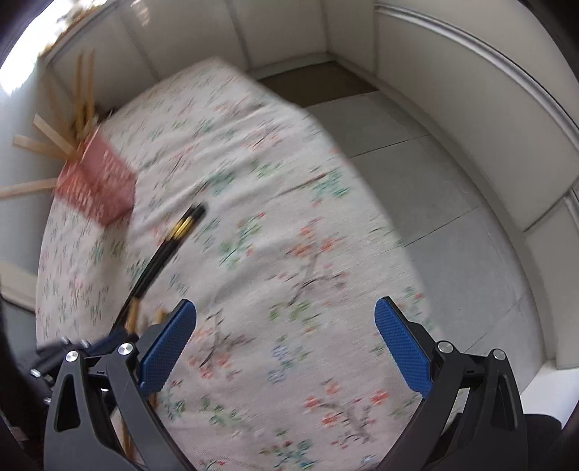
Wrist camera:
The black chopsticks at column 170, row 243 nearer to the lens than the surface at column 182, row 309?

No.

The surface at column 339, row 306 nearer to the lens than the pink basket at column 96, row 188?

Yes.

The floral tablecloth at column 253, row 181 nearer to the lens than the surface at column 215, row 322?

No.

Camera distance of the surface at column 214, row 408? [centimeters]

About 12.2 cm.

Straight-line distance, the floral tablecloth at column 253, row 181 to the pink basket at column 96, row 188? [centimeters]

About 18.5 cm.

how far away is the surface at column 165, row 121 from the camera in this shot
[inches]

About 12.0 in.

